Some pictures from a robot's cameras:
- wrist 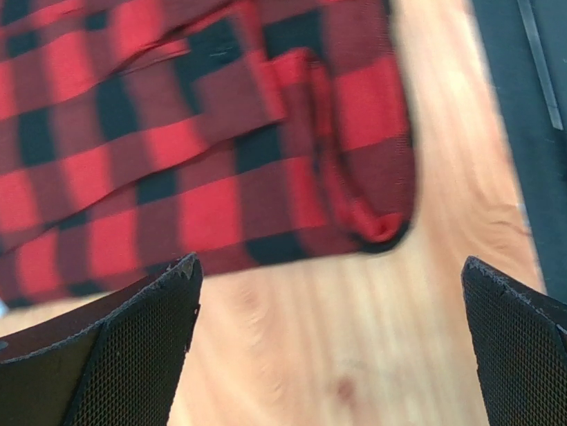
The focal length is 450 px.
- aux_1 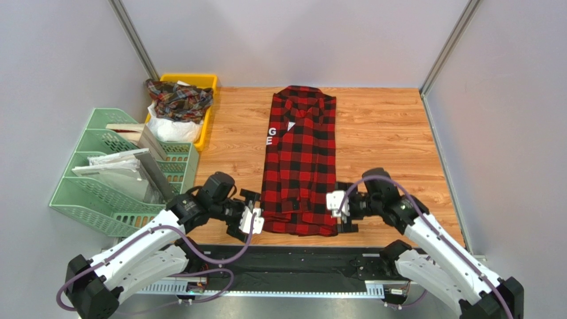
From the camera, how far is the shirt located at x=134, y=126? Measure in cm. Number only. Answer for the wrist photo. 29.2
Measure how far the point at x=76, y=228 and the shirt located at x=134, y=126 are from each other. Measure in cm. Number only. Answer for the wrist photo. 9.0
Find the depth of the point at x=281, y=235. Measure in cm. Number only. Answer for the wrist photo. 25.3
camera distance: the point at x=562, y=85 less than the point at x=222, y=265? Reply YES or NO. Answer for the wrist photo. YES
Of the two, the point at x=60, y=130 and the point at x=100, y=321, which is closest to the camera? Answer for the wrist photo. point at x=100, y=321
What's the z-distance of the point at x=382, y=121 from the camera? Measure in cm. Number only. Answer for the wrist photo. 22.6
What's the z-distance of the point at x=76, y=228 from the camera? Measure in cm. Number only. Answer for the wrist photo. 32.8
